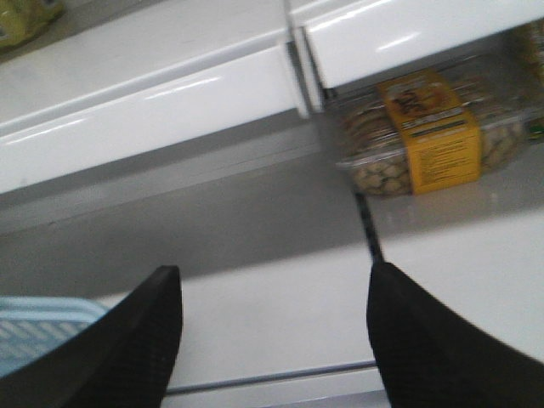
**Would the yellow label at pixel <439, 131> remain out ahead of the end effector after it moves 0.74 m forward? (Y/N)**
N

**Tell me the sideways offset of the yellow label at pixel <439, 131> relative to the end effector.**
0.175 m to the right, roughly.

